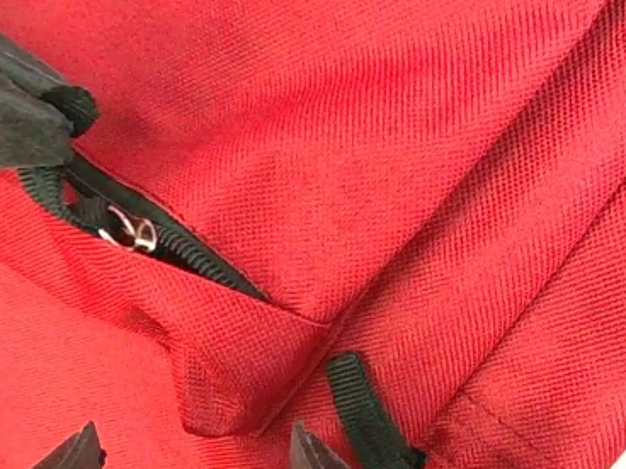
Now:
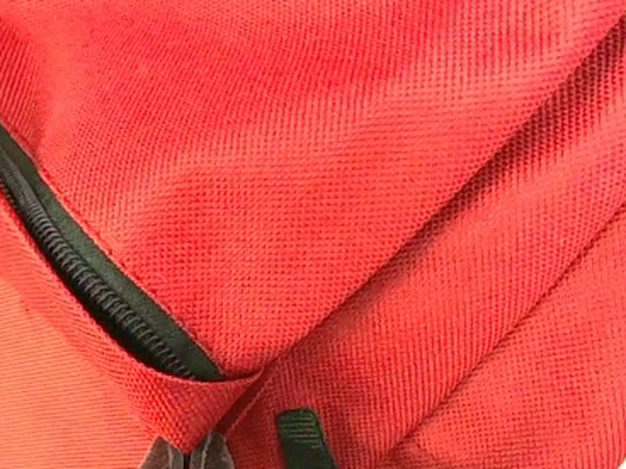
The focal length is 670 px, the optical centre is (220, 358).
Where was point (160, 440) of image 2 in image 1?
moved
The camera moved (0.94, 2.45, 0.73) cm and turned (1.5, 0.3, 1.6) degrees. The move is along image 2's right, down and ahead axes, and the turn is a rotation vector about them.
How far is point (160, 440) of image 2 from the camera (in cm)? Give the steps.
In image 1: it moved, so can't triangulate
Depth by eye ~ 13.7 cm
